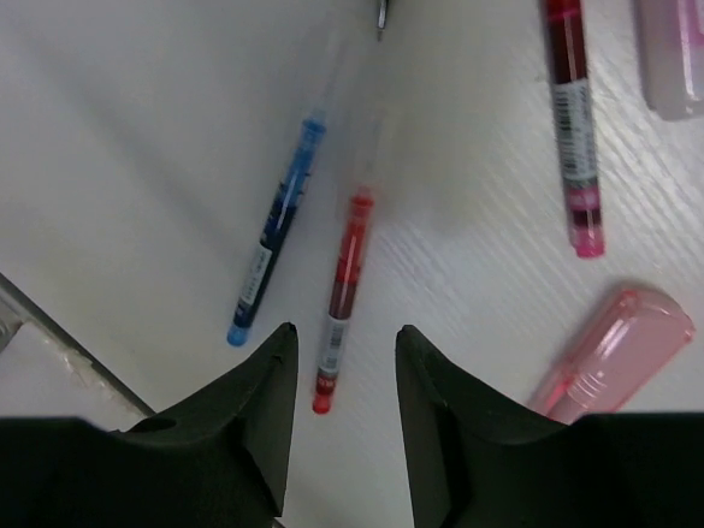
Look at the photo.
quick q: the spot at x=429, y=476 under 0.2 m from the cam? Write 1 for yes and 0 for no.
1
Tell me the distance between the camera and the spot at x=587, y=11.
0.132 m
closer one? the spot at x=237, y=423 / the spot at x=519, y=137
The spot at x=237, y=423
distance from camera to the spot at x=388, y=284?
0.190 m
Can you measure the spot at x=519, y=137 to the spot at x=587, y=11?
0.039 m
